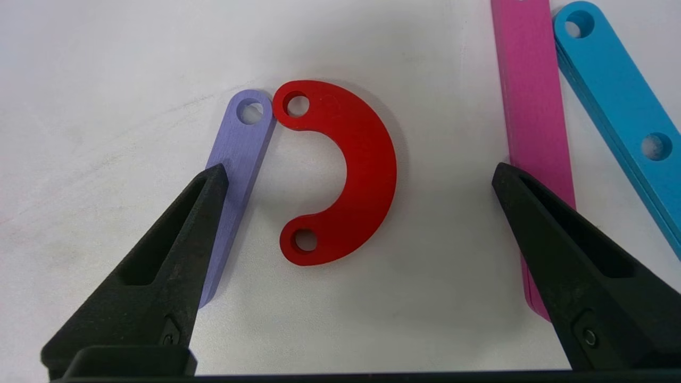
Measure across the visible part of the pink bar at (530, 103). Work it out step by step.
Actual size ≈ 2.0 cm
Opposite edges: (504, 107), (561, 100)
Size in pixels = √((561 − 504)² + (107 − 100)²) = 57 px
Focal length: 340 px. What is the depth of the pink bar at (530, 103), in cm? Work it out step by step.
Depth = focal length × actual size / size in pixels = 340 × 2.0 / 57 = 11.9 cm
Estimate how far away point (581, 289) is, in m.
0.08
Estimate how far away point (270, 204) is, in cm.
13.4
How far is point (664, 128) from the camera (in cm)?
11.9
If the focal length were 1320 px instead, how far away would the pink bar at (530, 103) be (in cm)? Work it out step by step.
Depth = focal length × actual size / size in pixels = 1320 × 2.0 / 57 = 46.3 cm
